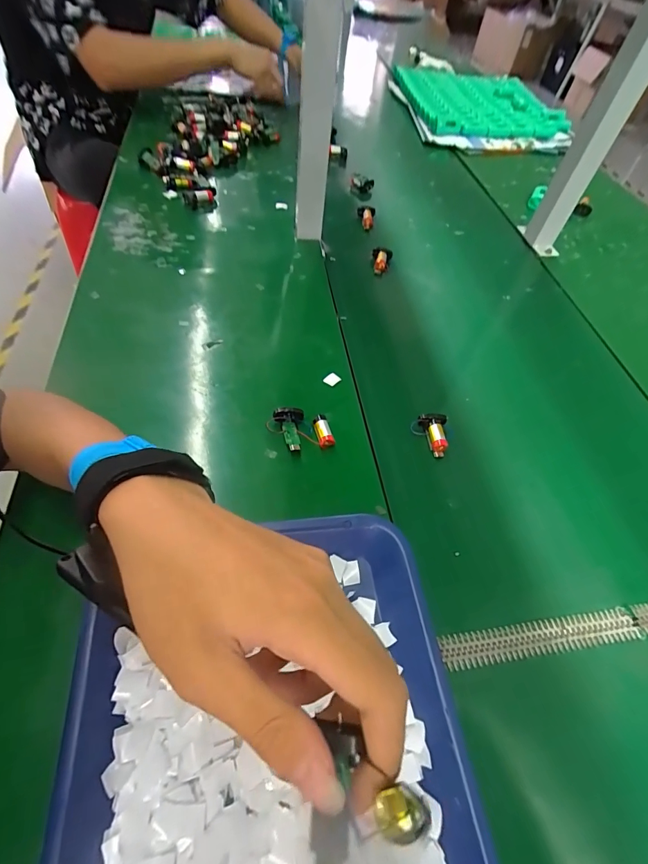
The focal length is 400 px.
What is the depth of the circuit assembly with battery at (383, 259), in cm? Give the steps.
Edges: (380, 247), (380, 275)
True span ≈ 4.6 cm
Span in pixels = 275 − 247 = 28 px
Distance from the camera = focal length × true span ÷ span in pixels = 400 × 4.6 ÷ 28 = 65.7 cm
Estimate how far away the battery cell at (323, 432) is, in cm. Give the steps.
Edges: (317, 414), (328, 448)
True span ≈ 3.8 cm
Span in pixels = √((328 − 317)² + (448 − 414)²) = 36 px
Distance from the camera = focal length × true span ÷ span in pixels = 400 × 3.8 ÷ 36 = 42.2 cm
